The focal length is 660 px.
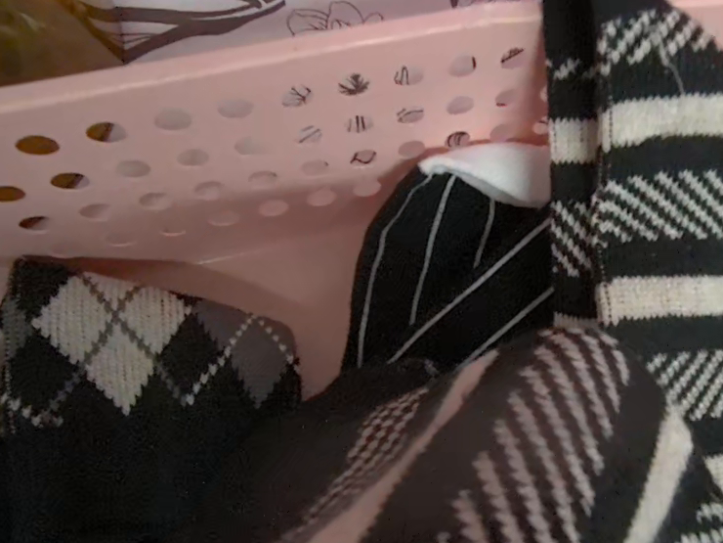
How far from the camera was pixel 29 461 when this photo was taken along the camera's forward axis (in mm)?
190

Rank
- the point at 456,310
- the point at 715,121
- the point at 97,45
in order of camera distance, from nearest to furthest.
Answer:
the point at 715,121
the point at 456,310
the point at 97,45

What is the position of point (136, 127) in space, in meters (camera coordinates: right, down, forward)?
(-0.051, -0.032, 0.181)

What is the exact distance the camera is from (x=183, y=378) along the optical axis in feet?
0.673

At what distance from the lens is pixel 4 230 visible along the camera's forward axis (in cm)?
20.7

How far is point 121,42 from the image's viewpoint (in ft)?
0.893

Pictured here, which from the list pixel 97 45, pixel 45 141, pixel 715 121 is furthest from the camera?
pixel 97 45

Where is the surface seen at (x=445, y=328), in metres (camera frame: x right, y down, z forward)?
(0.027, 0.017, 0.203)

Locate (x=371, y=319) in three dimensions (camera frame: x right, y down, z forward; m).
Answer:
(0.005, 0.015, 0.214)

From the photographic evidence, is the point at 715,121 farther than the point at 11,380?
No

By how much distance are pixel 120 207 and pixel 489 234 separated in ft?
0.352

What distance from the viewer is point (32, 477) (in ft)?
0.622

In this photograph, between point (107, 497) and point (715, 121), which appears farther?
point (107, 497)

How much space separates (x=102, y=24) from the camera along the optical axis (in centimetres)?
25.9

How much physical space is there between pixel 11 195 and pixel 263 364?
0.238ft

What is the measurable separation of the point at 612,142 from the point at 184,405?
135mm

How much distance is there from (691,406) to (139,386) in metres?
0.154

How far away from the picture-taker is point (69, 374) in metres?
0.205

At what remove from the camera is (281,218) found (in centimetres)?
22.8

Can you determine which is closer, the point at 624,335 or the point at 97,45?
the point at 624,335

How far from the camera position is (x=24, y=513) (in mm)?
188

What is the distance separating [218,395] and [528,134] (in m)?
0.119

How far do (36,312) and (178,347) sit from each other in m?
0.036
